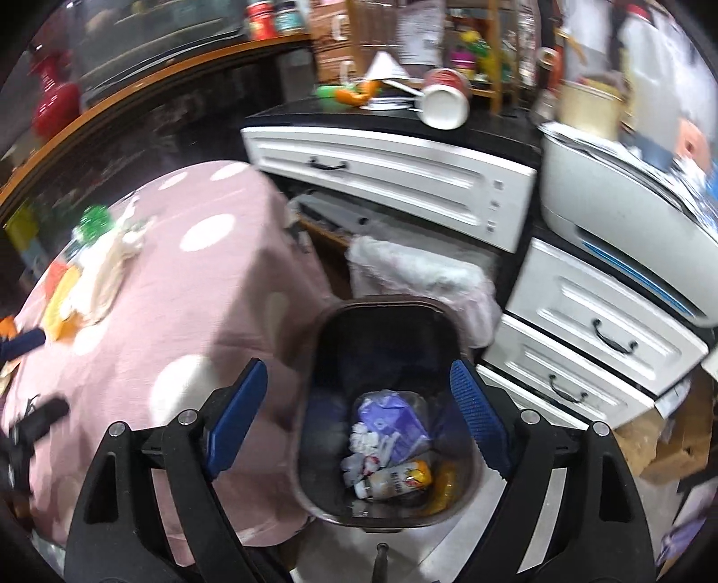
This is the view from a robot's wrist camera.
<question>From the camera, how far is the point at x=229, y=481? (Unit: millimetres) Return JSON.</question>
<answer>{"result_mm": 178}</answer>
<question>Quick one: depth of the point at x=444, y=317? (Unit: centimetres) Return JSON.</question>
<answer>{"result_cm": 37.1}</answer>
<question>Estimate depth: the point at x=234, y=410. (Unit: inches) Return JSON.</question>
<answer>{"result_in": 3.1}</answer>
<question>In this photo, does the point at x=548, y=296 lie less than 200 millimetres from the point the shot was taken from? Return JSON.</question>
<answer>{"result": false}</answer>
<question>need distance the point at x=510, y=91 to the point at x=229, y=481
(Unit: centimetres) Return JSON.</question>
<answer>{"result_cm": 80.2}</answer>
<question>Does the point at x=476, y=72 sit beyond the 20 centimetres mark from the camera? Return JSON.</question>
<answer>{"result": true}</answer>
